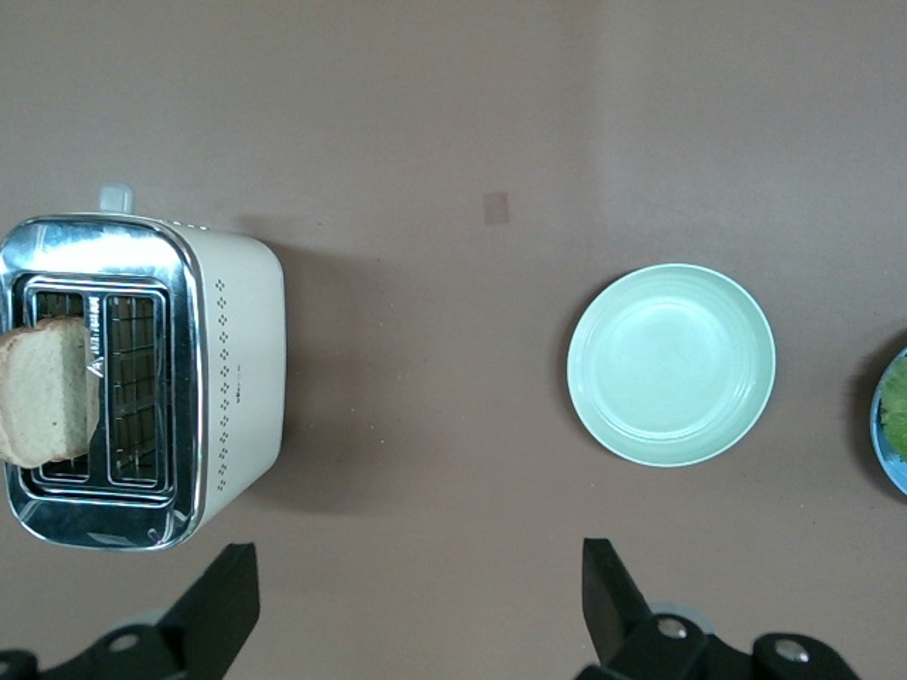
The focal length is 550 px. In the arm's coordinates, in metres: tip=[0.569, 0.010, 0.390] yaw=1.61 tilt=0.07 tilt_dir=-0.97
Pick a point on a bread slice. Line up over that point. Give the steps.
Bread slice: at (48, 400)
Going straight down, the gripper lands at: (473, 357)
Error right in the image ≈ -0.291 m
Error up in the image ≈ 0.003 m
Image right, in the arm's axes = (cos(yaw), sin(yaw)) = (cos(1.61), sin(1.61)) = (-0.039, 0.999)
Image up, in the arm's axes = (-sin(yaw), cos(yaw)) = (-0.999, -0.039)
Move = error right × image right + error up × image up = -0.291 × (-0.039, 0.999) + 0.003 × (-0.999, -0.039) = (0.008, -0.291) m
Target = tip + move = (0.569, 0.010) + (0.008, -0.291) = (0.577, -0.281) m
Length of the move = √(0.008² + (-0.291)²) = 0.291 m
Already lined up (within 0.02 m)? 0.291 ≥ 0.02, so no
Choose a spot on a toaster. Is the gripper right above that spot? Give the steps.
Toaster: at (177, 301)
Going straight down, the gripper lands at: (473, 357)
Error right in the image ≈ -0.197 m
Error up in the image ≈ 0.070 m
Image right, in the arm's axes = (cos(yaw), sin(yaw)) = (cos(1.61), sin(1.61)) = (-0.039, 0.999)
Image up, in the arm's axes = (-sin(yaw), cos(yaw)) = (-0.999, -0.039)
Move = error right × image right + error up × image up = -0.197 × (-0.039, 0.999) + 0.070 × (-0.999, -0.039) = (-0.062, -0.200) m
Target = tip + move = (0.569, 0.010) + (-0.062, -0.200) = (0.507, -0.190) m
Length of the move = √((-0.062)² + (-0.200)²) = 0.209 m
Lined up (within 0.02 m)? 0.209 ≥ 0.02, so no
